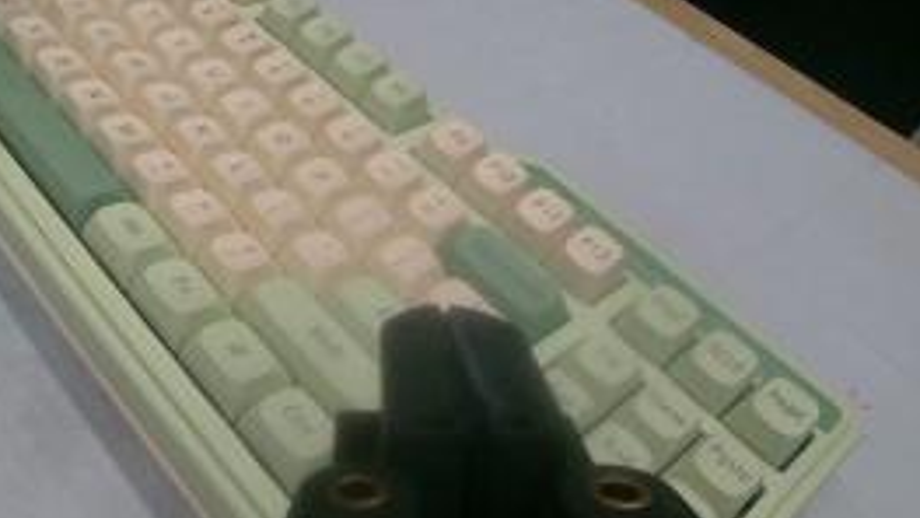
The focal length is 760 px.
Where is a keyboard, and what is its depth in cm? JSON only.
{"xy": [239, 197], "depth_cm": 21.1}
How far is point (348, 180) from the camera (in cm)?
22.0
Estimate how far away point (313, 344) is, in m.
0.180
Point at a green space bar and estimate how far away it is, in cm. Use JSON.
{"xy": [71, 176], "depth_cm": 20.0}
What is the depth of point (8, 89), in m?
0.218
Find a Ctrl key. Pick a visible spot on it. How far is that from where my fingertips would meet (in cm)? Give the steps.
Where the fingertips would meet: pixel (443, 394), depth ~ 11.2 cm
Ctrl key: pixel (285, 428), depth ~ 16.4 cm
Forward = object depth - fingertip depth = 16.4 - 11.2 = 5.2 cm
Right of the fingertips ~ -3.0 cm
Down from the fingertips ~ 1.1 cm
Straight-line distance = sqrt(forward**2 + right**2 + down**2) = sqrt(5.2**2 + (-3.0)**2 + 1.1**2) = 6.1 cm
